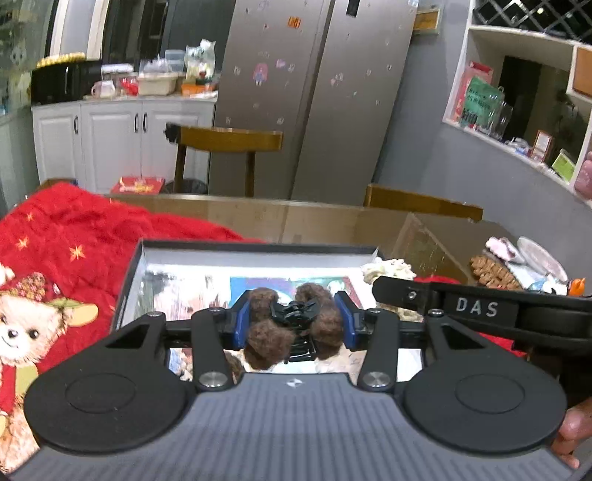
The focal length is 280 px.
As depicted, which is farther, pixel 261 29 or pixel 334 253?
pixel 261 29

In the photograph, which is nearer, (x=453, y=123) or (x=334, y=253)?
(x=334, y=253)

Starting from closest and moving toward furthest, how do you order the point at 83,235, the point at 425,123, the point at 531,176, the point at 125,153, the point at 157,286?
the point at 157,286
the point at 83,235
the point at 531,176
the point at 425,123
the point at 125,153

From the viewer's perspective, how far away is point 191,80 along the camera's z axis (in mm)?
1535

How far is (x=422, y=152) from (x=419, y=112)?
9.02 inches

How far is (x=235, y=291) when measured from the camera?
1.028ft

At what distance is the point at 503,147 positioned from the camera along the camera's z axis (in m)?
0.82

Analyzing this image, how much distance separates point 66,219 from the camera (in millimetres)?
342

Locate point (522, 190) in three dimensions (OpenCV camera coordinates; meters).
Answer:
(0.831, -0.156, 0.754)

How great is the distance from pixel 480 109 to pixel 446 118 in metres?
0.19

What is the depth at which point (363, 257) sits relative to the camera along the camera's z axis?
393mm

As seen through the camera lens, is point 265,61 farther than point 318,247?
Yes

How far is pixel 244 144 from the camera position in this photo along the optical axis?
3.356ft

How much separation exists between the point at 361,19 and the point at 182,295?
1456 mm

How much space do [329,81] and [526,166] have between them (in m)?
0.99

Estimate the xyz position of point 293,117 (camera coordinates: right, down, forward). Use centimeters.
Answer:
(-1.1, -57.6, 130.5)

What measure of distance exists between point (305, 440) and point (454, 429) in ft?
0.10

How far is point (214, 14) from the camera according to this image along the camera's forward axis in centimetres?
147.7

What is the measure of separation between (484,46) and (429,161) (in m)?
0.72

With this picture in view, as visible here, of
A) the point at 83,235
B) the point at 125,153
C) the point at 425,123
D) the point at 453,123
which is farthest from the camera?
the point at 125,153

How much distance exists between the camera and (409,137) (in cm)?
137.0

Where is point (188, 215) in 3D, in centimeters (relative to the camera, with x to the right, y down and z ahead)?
(-19.0, -3.0, 46.4)

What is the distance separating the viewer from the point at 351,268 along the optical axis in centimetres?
38.9
